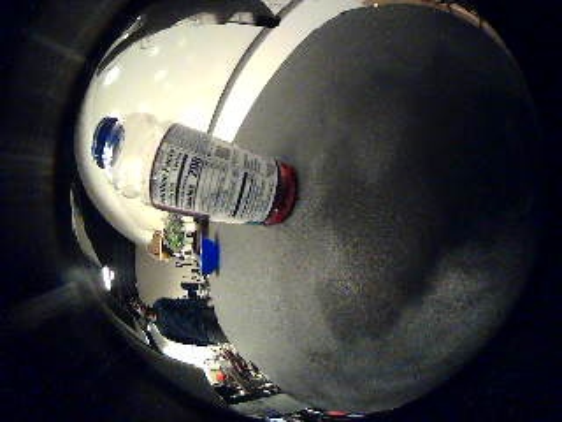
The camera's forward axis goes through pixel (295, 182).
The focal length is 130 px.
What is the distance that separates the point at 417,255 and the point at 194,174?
0.124 metres

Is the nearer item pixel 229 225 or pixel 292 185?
pixel 292 185

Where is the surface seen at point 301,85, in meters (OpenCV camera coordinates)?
(-0.007, -0.157, 0.202)

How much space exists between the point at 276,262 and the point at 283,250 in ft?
0.063

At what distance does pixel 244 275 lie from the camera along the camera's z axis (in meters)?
0.168

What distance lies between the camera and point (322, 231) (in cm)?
9.3

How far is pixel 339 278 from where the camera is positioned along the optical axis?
0.233 ft

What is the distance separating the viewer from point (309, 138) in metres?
0.135

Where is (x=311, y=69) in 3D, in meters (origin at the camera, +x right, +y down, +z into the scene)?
(0.011, -0.189, 0.195)

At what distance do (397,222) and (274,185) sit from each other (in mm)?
84

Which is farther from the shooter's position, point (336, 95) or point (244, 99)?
point (244, 99)

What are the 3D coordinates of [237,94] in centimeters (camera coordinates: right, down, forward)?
(-31.3, -38.4, 51.7)

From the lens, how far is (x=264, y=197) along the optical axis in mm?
94

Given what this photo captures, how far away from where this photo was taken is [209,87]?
1.455 ft

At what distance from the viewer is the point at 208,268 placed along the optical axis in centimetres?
31.6

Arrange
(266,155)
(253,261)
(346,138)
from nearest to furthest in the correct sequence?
1. (346,138)
2. (253,261)
3. (266,155)

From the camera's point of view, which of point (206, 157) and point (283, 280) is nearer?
point (206, 157)

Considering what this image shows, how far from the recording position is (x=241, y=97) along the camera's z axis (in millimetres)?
534

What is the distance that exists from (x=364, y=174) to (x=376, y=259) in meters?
0.050

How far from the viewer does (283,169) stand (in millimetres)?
118

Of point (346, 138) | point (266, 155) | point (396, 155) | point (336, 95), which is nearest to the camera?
point (396, 155)

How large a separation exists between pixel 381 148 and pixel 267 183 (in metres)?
0.081

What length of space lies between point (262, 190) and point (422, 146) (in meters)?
0.103
